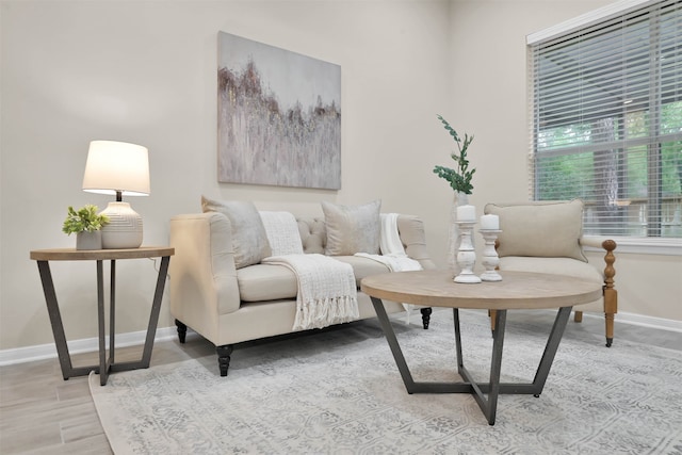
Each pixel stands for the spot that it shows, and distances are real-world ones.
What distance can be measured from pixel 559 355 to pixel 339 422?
1.38 m

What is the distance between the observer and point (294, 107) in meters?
3.12

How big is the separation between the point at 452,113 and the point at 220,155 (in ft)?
8.50

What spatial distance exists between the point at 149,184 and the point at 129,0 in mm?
1187

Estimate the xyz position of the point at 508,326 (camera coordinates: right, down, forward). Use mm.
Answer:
(1176, 694, 2824)

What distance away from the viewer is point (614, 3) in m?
3.11

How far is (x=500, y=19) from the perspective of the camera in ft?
12.5

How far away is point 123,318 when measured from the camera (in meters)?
2.48

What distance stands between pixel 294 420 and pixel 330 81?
2.69 m

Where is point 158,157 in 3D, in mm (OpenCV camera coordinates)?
(-1178, -453, 2598)

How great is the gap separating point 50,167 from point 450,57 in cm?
374

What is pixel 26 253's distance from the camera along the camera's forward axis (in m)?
2.21

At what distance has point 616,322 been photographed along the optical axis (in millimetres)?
2994

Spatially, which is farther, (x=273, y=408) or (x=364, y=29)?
(x=364, y=29)

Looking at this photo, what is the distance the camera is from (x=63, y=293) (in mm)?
2316

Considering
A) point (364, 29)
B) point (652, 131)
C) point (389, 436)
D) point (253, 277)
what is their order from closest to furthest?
point (389, 436), point (253, 277), point (652, 131), point (364, 29)

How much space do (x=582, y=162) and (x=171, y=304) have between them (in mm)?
3363

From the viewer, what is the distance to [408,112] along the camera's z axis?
394 centimetres

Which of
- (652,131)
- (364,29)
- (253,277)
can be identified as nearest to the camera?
(253,277)

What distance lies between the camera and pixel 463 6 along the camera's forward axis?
13.6ft

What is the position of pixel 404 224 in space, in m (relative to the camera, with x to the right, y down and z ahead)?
(0.48, -0.02, 3.03)

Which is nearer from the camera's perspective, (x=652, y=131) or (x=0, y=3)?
(x=0, y=3)

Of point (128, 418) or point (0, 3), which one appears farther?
point (0, 3)
